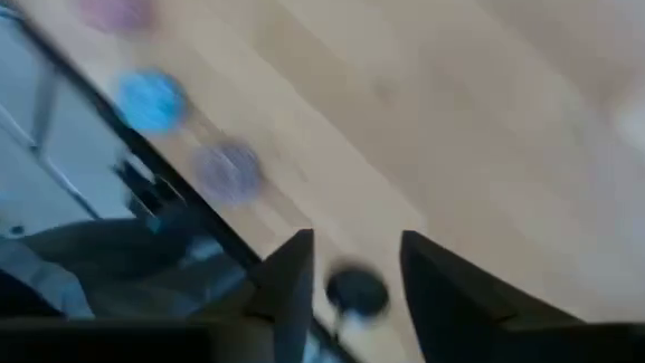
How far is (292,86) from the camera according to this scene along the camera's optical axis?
1.059 ft

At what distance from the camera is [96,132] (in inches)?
18.34

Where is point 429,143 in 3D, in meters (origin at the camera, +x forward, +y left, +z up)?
(0.288, -0.085, 0.030)

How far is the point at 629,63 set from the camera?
218mm

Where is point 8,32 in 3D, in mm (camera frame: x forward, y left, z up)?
(473, 406, 192)

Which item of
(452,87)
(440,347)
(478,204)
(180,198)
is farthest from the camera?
(180,198)

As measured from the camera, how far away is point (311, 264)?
0.295 ft

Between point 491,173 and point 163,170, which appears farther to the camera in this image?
point 163,170

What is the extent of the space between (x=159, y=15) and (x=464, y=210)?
341 mm

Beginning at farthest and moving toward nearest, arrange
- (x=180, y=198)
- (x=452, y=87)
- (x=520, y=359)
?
(x=180, y=198) > (x=452, y=87) > (x=520, y=359)

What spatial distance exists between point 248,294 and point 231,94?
1.034 feet

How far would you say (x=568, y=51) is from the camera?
229mm

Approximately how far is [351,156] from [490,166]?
0.113m

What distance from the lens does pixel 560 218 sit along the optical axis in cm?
26.5

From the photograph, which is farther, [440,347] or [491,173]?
[491,173]

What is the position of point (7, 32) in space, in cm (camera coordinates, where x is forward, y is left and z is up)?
(47.4, 40.8, 19.2)

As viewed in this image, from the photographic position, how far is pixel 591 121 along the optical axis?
0.775ft

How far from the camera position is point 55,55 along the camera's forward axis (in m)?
0.452

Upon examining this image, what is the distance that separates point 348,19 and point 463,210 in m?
0.178

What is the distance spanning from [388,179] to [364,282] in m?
0.114

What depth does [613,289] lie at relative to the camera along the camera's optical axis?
10.47 inches

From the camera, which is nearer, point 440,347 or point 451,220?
point 440,347

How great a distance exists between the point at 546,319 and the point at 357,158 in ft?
0.871
